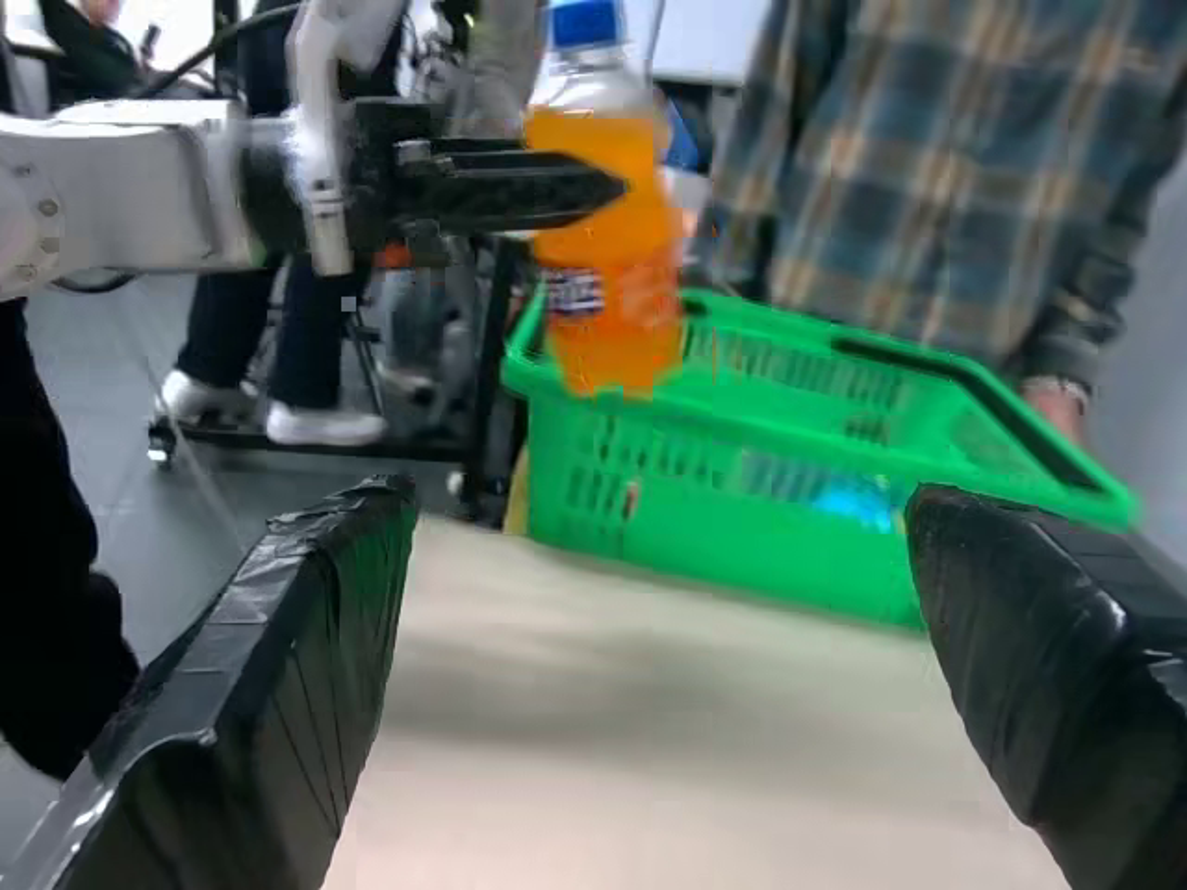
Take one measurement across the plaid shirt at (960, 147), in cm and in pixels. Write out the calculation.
Actual size ≈ 44.6 cm
Endpoints: (743, 87), (1151, 200)
Apparent size = √((1151 - 743)² + (200 - 87)²) = 423 px
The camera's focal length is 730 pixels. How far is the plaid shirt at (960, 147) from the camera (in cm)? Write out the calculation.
Depth = focal length × actual size / apparent size = 730 × 44.6 / 423 = 77.0 cm
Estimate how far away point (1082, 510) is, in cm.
42.4
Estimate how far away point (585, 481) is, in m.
0.48
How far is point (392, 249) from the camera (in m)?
0.29
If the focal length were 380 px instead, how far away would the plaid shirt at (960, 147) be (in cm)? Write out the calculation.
Depth = focal length × actual size / apparent size = 380 × 44.6 / 423 = 40.1 cm
